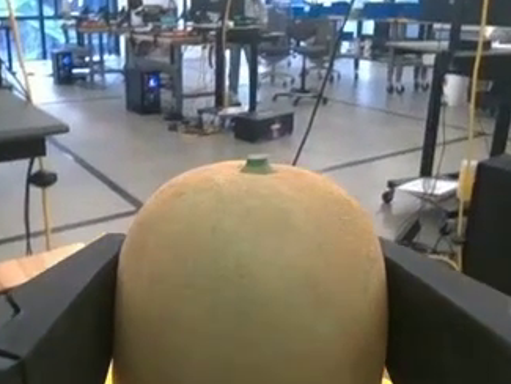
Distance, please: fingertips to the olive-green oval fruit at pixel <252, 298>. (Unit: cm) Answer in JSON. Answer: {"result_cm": 2.9}
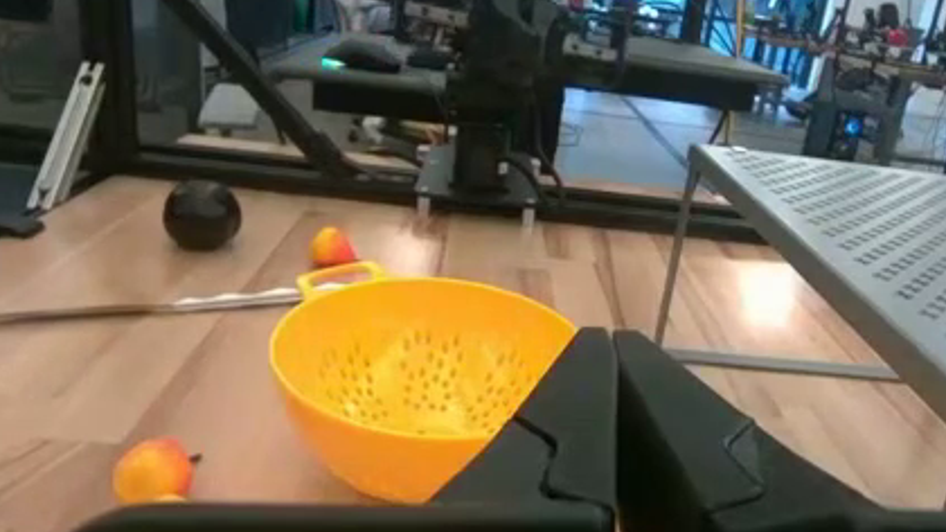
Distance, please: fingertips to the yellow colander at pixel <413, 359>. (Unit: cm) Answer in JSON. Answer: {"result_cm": 31.7}
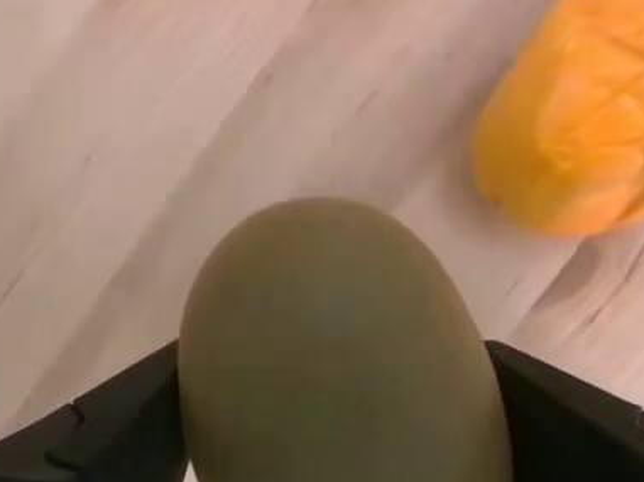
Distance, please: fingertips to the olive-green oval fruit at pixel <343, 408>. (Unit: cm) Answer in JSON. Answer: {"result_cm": 2.9}
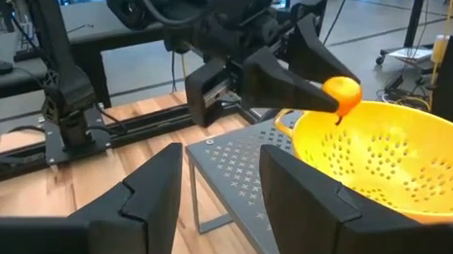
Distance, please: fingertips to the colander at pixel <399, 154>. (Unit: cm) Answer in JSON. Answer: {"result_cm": 28.2}
